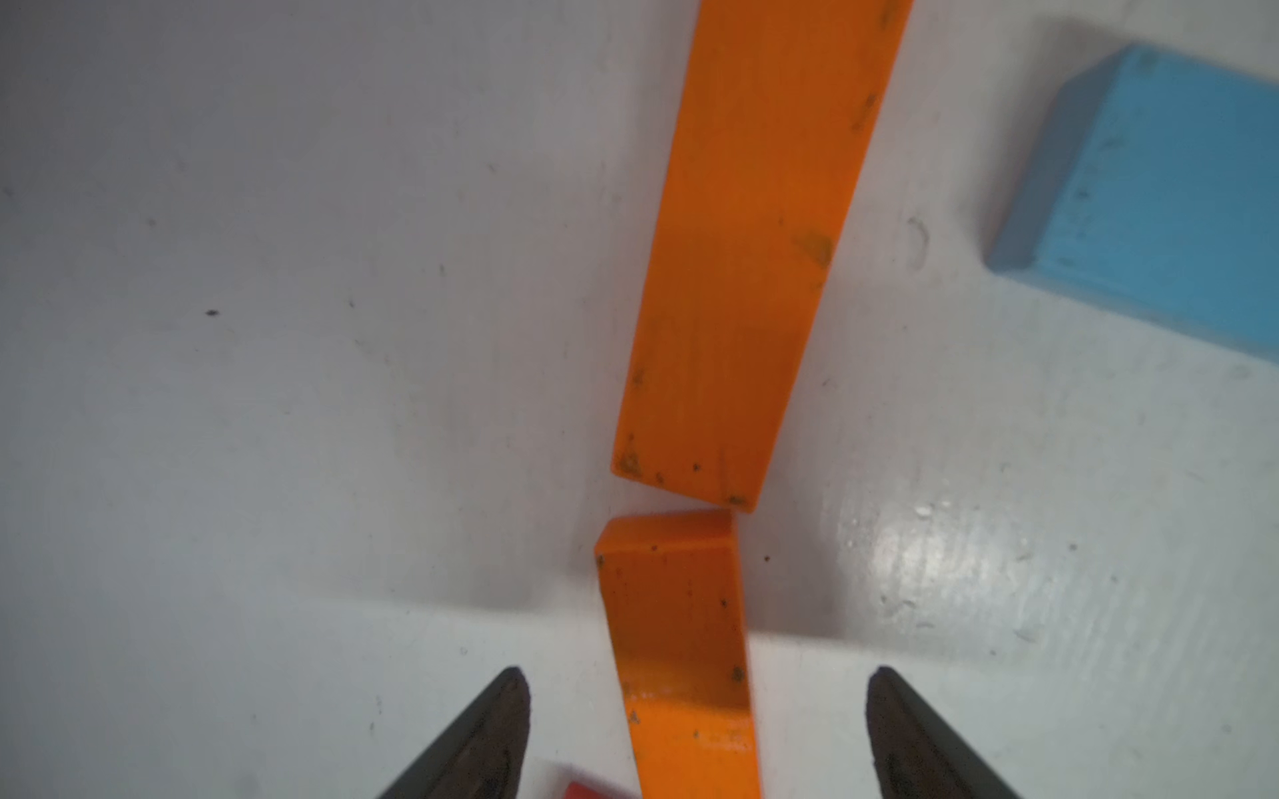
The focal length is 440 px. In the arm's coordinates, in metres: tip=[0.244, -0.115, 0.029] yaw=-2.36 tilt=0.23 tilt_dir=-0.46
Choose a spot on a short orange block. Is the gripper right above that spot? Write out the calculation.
Short orange block: pixel (674, 623)
Spot straight below the gripper: (678, 679)
Error right in the picture ≈ -0.001 m
Error up in the picture ≈ 0.013 m
Picture right, in the arm's axes = (cos(yaw), sin(yaw)) = (cos(-2.36), sin(-2.36)) = (-0.710, -0.704)
Picture up, in the arm's axes = (-sin(yaw), cos(yaw)) = (0.704, -0.710)
Move = error right × picture right + error up × picture up = -0.001 × (-0.710, -0.704) + 0.013 × (0.704, -0.710) = (0.010, -0.009) m
New position = tip + move = (0.244, -0.115) + (0.010, -0.009) = (0.254, -0.124) m
Length of the move = √(0.010² + (-0.009)²) = 0.013 m
Lined up (within 0.02 m)? 0.013 < 0.02, so yes
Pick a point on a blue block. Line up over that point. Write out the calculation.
Blue block: pixel (1162, 193)
Spot straight below the gripper: (678, 679)
Error right in the picture ≈ 0.070 m
Error up in the picture ≈ 0.088 m
Picture right, in the arm's axes = (cos(yaw), sin(yaw)) = (cos(-2.36), sin(-2.36)) = (-0.710, -0.704)
Picture up, in the arm's axes = (-sin(yaw), cos(yaw)) = (0.704, -0.710)
Move = error right × picture right + error up × picture up = 0.070 × (-0.710, -0.704) + 0.088 × (0.704, -0.710) = (0.012, -0.112) m
New position = tip + move = (0.244, -0.115) + (0.012, -0.112) = (0.256, -0.227) m
Length of the move = √(0.012² + (-0.112)²) = 0.113 m
Lined up before moving (within 0.02 m)? 0.113 ≥ 0.02, so no
